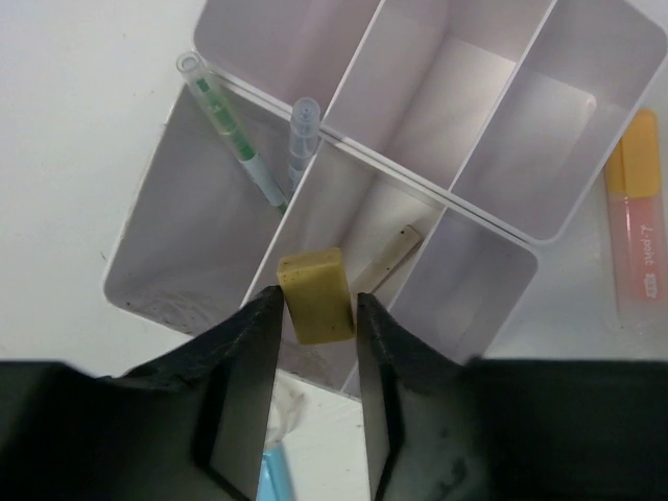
right shift needed to reach the green pen @ (207, 91)? Yes or no?
No.
teleop check: sideways distance from claw to the white organiser @ (506, 138), in cm? Round it.
Estimate: 10 cm to the right.
What forward advance puts the fingertips level with the green pen @ (207, 91), in cm? Round it.
Still 5 cm.
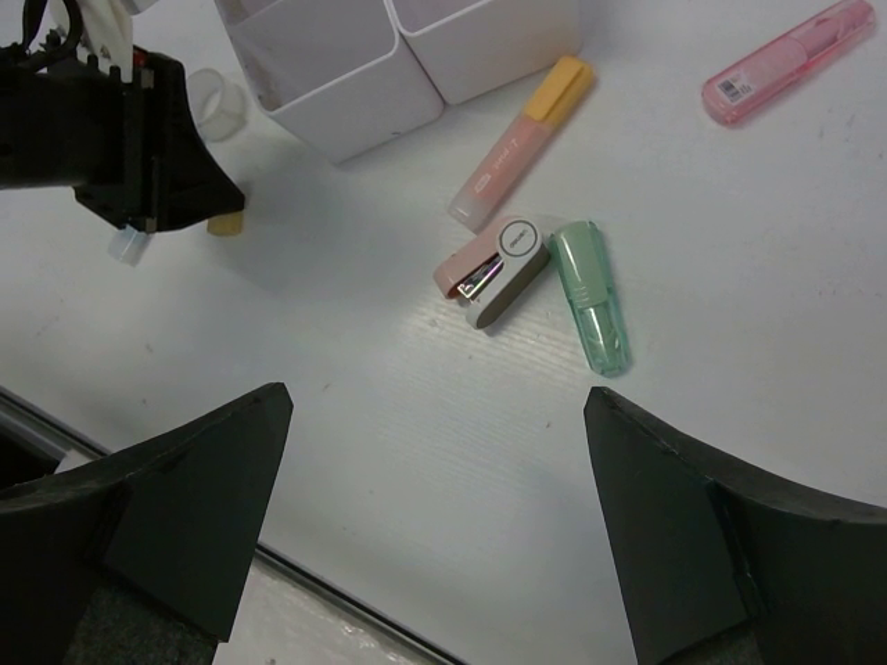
right shift needed to reach the green highlighter @ (577, 248)? Yes or no?
Yes.
What forward advance puts the fingertips level with the green highlighter @ (577, 248), in cm? Round it.
Still 14 cm.
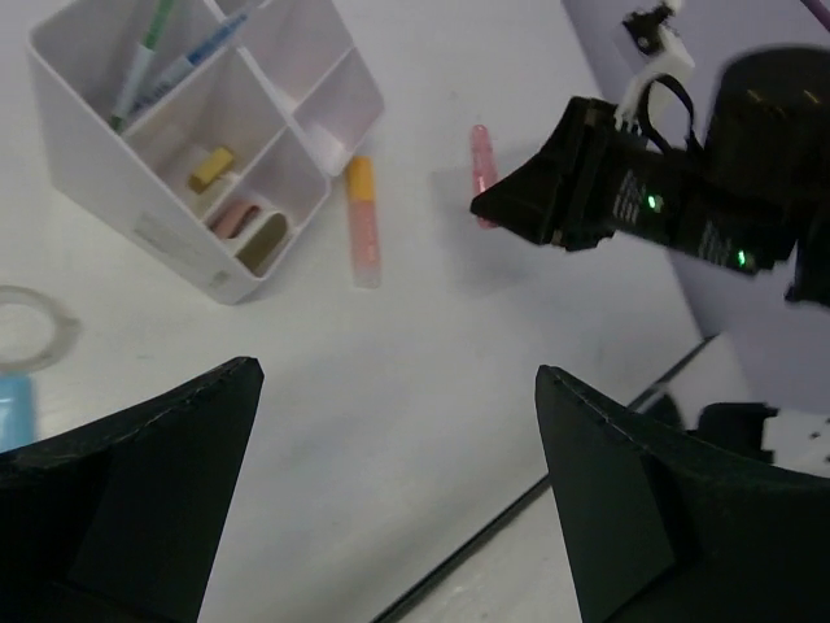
right shift needed to reach the green highlighter @ (145, 52)? Yes or no?
No.
What forward advance puts the fingertips level with the green highlighter @ (145, 52), in cm? Round it.
Still 21 cm.
